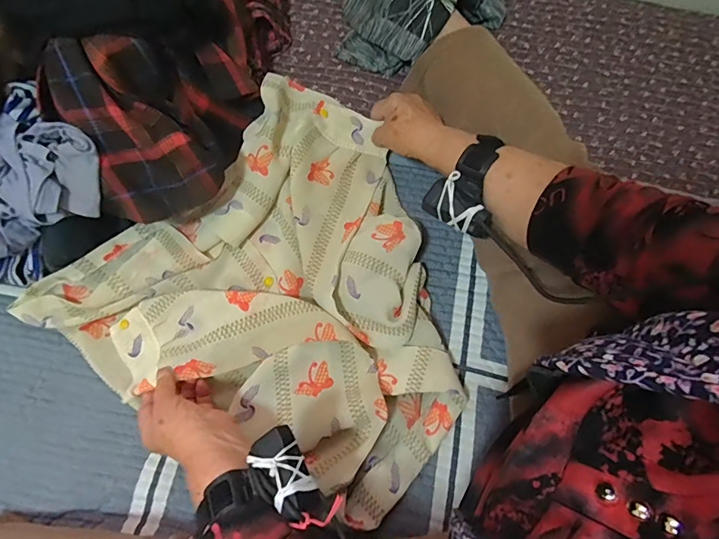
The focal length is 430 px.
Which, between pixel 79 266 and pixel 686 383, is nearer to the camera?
pixel 686 383

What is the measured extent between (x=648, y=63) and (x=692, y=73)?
57 millimetres

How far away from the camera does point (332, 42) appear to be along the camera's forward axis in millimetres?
648

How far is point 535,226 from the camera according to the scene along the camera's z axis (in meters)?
0.397

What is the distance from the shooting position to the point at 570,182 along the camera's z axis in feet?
1.258

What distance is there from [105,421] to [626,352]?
21.64 inches

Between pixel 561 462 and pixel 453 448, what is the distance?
26.0 cm

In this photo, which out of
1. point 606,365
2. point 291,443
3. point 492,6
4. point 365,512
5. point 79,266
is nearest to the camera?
point 606,365

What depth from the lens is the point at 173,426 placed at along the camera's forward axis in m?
0.410

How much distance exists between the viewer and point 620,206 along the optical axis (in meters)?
0.354

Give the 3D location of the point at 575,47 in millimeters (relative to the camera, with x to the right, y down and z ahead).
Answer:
(312, -321, 611)

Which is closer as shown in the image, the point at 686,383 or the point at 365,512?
the point at 686,383

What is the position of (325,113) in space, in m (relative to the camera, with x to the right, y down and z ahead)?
(-0.047, -0.216, 0.589)

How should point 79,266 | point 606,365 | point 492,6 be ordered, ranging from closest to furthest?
point 606,365 < point 79,266 < point 492,6

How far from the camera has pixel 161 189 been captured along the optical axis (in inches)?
19.93

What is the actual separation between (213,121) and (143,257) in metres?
0.200

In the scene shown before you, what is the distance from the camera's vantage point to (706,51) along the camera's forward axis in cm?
58.3

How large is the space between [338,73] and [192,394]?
485 mm

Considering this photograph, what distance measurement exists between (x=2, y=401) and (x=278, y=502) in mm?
414

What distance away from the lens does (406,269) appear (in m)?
0.510

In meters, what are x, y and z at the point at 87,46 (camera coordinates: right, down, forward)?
(-0.293, -0.240, 0.457)

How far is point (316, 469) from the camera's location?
465 mm

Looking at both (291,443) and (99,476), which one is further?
(99,476)
